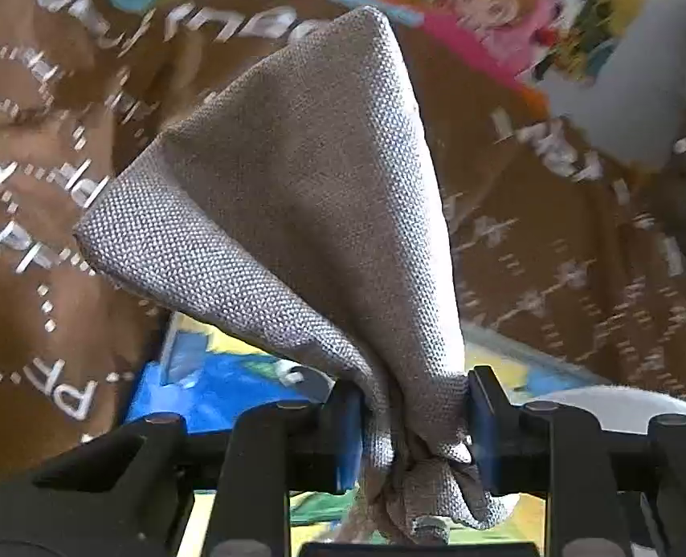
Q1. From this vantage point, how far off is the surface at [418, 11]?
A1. 65.3 centimetres from the camera.

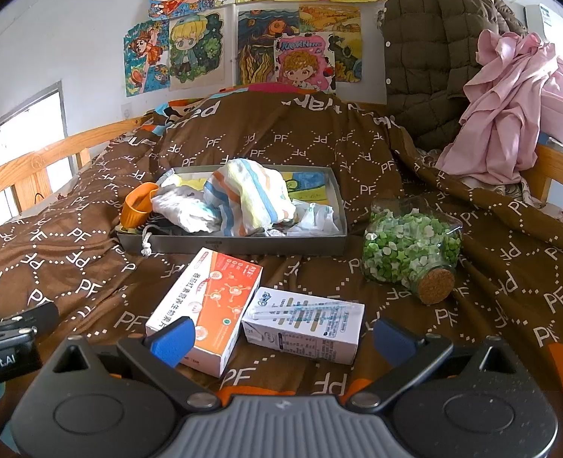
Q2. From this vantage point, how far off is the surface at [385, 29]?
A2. 74.3 centimetres from the camera.

